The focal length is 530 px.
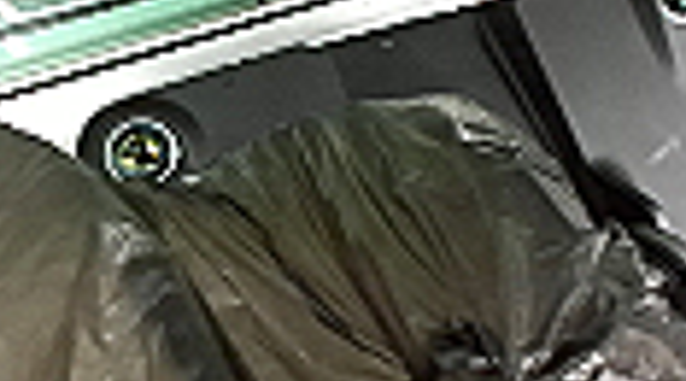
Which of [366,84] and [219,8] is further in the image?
[219,8]

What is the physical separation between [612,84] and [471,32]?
0.479 ft

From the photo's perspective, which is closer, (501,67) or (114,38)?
(501,67)

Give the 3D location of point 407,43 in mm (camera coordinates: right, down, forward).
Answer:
(62, -142, 507)

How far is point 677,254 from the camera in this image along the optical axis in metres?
0.390

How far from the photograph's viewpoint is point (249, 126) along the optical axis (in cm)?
44.8

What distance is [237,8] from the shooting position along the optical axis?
0.722m

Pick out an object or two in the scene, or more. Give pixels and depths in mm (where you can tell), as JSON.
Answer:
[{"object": "trash bag", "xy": [301, 243]}, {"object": "wide dark base plate", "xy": [665, 108], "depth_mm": 517}]

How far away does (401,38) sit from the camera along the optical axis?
0.508 metres

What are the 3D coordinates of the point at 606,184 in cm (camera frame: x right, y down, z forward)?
(24.5, -0.6, 49.0)

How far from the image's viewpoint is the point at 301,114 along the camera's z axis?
1.507 ft

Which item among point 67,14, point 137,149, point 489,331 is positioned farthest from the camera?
point 67,14

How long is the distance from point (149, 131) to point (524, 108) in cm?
33.6

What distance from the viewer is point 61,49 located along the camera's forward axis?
0.680m

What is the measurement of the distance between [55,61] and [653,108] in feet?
2.318

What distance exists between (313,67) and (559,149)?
239mm

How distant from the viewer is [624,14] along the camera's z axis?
0.528 m

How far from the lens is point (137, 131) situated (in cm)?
42.7
